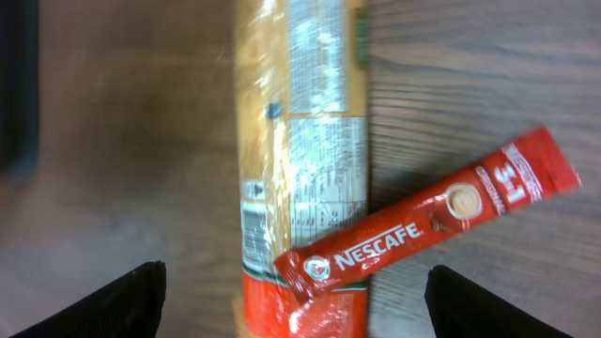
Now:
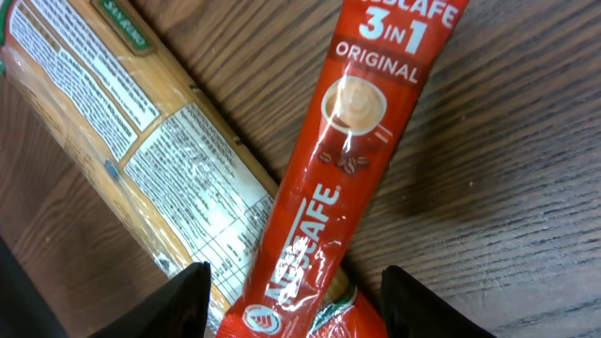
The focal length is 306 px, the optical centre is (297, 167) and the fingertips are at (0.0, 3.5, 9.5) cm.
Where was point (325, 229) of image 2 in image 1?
[397, 246]
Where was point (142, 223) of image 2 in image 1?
[267, 157]
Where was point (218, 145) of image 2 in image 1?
[360, 154]
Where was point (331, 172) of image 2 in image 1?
[425, 222]
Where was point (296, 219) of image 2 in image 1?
[387, 231]
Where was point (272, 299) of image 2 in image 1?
[335, 261]
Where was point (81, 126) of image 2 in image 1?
[277, 69]
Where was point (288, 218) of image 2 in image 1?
[383, 227]
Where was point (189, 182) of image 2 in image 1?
[329, 162]
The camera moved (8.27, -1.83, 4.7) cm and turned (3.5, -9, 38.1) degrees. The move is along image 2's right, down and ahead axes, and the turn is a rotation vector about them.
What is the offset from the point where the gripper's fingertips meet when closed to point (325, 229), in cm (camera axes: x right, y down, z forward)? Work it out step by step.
In image 1: (397, 246)
Lens distortion: small
Corrected for the turn = (397, 246) rotated by (-3.5, 9, -38.1) degrees = (489, 169)
Shift in x = 489 - 325 = 164 px
Pixels from centre = 489 - 297 = 192 px
Depth = (focal length * move right - pixels from centre * move ahead) / shift = (306 * 8.27 - 192 * 4.7) / 164 = (2530.62 - 902.4) / 164 = 1628.22 / 164 = 9.9 cm
Right of the camera = (x - centre x) * depth / focal length = (325 - 297) * 9.9 / 306 = 0.9 cm
Down from the camera = (y - centre y) * depth / focal length = (229 - 167) * 9.9 / 306 = 2.0 cm
Offset = (right, down, depth) - fingertips = (0.9, 2.0, 9.9) - (0.0, 3.5, 9.5) = (0.9, -1.5, 0.4) cm
Between the fingers? maybe
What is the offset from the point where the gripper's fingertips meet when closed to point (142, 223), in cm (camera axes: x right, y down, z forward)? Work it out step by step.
In image 1: (267, 157)
Lens distortion: small
Corrected for the turn = (267, 157) rotated by (-3.5, 9, -38.1) degrees = (318, 180)
Shift in x = 318 - 142 = 176 px
Pixels from centre = 318 - 297 = 21 px
Depth = (focal length * move right - pixels from centre * move ahead) / shift = (306 * 8.27 - 21 * 4.7) / 176 = (2530.62 - 98.7) / 176 = 2431.92 / 176 = 13.8 cm
Right of the camera = (x - centre x) * depth / focal length = (142 - 297) * 13.8 / 306 = -7.0 cm
Down from the camera = (y - centre y) * depth / focal length = (223 - 167) * 13.8 / 306 = 2.5 cm
Offset = (right, down, depth) - fingertips = (-7.0, 2.5, 13.8) - (0.0, 3.5, 9.5) = (-7.0, -1.0, 4.3) cm
Between the fingers? no
